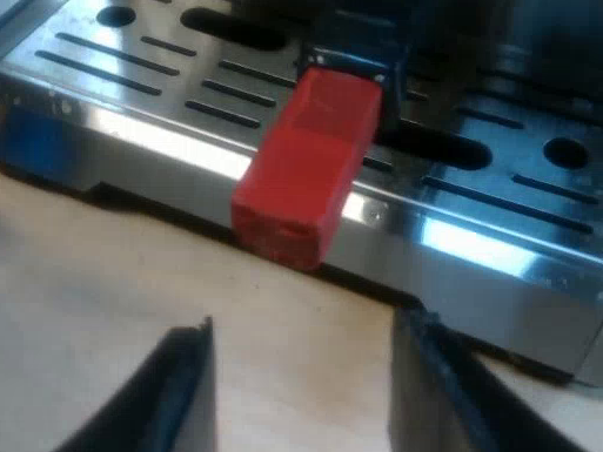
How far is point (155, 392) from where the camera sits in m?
0.102

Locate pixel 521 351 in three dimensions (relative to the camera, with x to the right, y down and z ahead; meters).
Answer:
(0.087, 0.050, 0.285)

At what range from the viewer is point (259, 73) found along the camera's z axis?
0.348 metres

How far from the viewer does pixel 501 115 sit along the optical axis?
12.70 inches

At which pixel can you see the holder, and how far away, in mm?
[359,44], 192 mm

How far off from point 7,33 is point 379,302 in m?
0.229

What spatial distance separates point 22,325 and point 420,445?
0.246 meters

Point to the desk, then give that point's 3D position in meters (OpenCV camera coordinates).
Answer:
(89, 296), at (-0.096, 0.032, 0.328)

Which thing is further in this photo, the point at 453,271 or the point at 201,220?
the point at 201,220

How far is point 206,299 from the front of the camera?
327 millimetres

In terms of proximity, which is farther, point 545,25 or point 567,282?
point 545,25

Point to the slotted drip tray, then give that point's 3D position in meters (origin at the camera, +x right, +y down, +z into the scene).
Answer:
[147,61], at (-0.075, -0.080, 0.350)

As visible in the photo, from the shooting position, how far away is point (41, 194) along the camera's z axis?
369mm

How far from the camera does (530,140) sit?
12.22 inches

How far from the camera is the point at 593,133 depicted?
31.2 centimetres

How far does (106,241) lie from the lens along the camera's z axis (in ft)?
1.146

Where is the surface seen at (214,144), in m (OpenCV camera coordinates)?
(-0.038, -0.036, 0.314)

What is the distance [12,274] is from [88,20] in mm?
135

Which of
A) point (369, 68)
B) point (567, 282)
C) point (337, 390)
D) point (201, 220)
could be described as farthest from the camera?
point (201, 220)

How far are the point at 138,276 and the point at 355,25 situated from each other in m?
0.183
